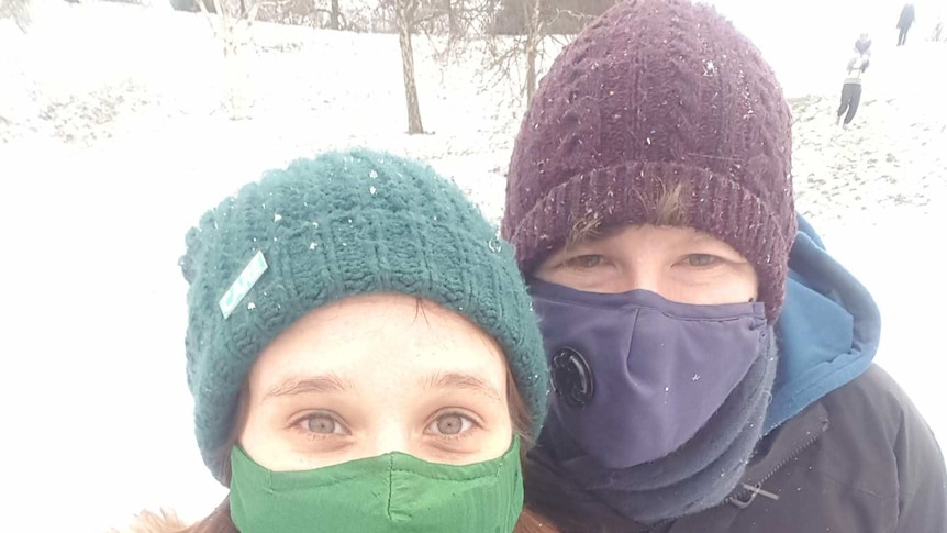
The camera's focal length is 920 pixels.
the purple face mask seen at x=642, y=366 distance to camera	524 mm
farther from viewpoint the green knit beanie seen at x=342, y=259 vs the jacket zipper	the jacket zipper
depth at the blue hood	616 mm
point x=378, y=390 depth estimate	425 mm
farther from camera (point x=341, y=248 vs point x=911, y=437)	point x=911, y=437
